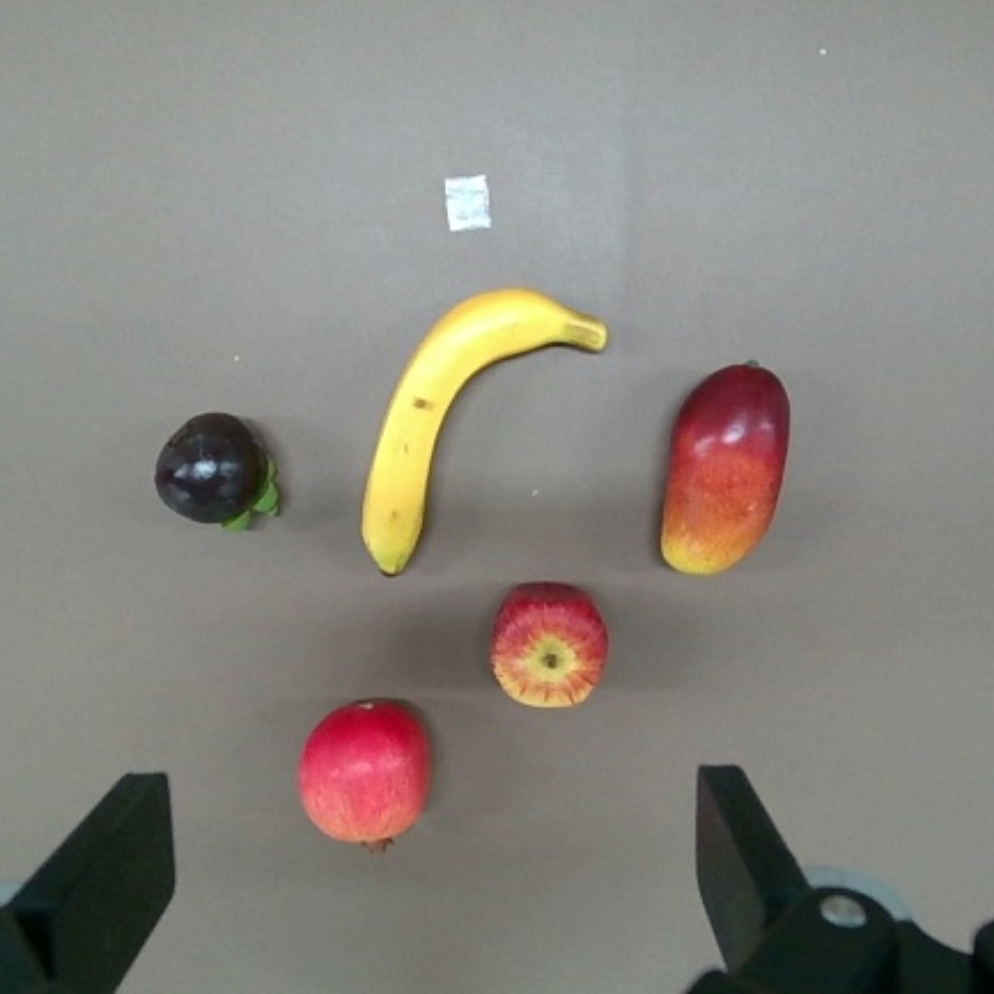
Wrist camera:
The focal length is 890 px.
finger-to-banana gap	35 cm
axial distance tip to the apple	32 cm
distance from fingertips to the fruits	36 cm
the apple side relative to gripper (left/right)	Right
